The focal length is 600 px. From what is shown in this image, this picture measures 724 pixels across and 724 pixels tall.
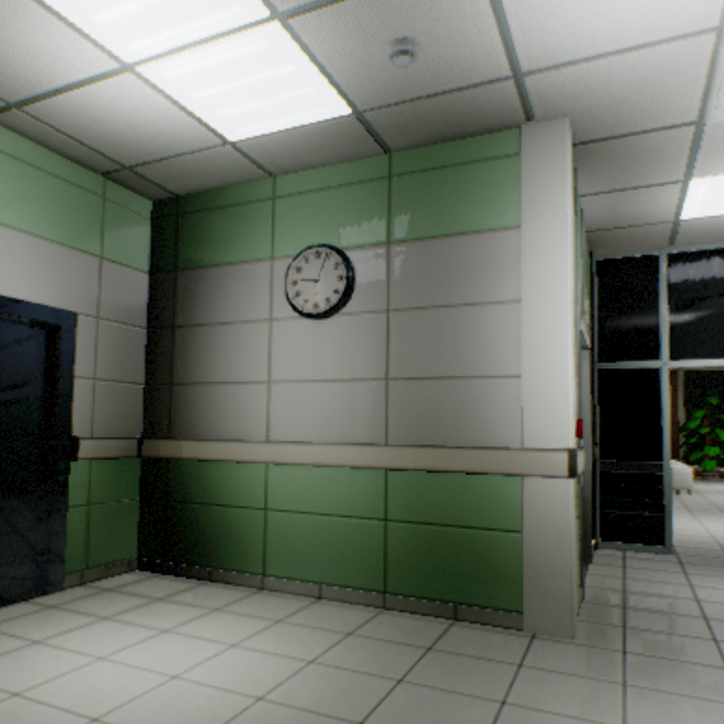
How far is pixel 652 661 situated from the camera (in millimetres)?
3311

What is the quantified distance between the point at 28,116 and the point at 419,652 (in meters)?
4.22

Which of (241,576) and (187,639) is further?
(241,576)

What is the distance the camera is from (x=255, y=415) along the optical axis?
4.71m

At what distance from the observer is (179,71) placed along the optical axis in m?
3.47

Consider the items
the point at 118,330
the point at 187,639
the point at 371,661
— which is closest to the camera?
the point at 371,661

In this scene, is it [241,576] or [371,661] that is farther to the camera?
[241,576]

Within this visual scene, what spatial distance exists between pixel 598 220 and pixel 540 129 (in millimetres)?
2139

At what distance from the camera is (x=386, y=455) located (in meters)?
4.19

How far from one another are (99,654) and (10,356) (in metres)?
2.22

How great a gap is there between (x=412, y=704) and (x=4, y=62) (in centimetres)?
403

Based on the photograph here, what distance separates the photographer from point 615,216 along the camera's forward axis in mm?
5807

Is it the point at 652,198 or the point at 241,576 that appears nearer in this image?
the point at 241,576

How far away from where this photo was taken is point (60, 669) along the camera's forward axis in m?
2.88

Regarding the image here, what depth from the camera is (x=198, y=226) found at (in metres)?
5.15

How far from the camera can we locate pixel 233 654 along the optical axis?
3172mm

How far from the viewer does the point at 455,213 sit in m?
4.25

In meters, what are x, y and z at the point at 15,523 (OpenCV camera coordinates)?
(-2.50, 1.17, 4.10)

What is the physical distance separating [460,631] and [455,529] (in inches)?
25.1

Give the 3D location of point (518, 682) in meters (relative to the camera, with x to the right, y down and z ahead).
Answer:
(0.77, 1.61, 2.96)

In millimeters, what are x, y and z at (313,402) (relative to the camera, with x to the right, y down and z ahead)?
(-381, 319, 4515)

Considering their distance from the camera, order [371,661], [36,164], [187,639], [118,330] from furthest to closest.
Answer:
[118,330]
[36,164]
[187,639]
[371,661]

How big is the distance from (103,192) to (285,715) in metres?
4.17
